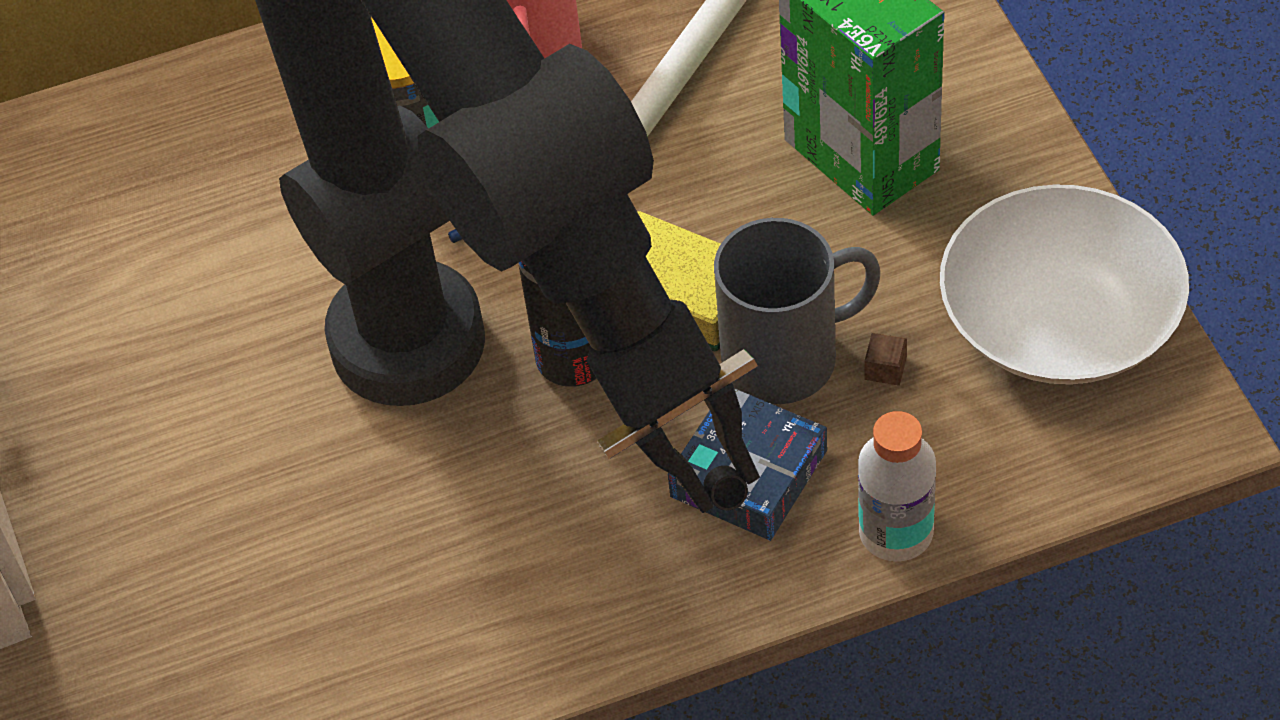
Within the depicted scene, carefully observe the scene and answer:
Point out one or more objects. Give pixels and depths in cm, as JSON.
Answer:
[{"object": "box", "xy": [774, 455], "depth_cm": 172.1}, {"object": "bowl", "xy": [1064, 283], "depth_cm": 181.9}]

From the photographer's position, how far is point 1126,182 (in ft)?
9.65

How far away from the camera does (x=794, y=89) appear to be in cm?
186.0

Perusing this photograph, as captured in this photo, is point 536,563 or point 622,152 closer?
point 622,152

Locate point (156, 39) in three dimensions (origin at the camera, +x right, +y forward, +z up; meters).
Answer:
(-0.404, 2.184, 0.268)

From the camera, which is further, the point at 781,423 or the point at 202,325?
the point at 202,325

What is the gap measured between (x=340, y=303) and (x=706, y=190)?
282mm

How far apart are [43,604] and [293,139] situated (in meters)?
0.42

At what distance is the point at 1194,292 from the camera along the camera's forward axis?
2.84 metres

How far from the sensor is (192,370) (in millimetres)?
1835

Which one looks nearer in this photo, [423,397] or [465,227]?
[465,227]

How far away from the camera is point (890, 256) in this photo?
185.0 cm

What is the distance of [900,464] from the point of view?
1.63 meters

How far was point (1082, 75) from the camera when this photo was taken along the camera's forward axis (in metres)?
3.04

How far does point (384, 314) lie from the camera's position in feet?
5.75

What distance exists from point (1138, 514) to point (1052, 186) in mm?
249

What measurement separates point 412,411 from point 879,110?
1.251 ft

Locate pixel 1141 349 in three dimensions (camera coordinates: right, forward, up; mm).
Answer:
(338, 1760, 7)
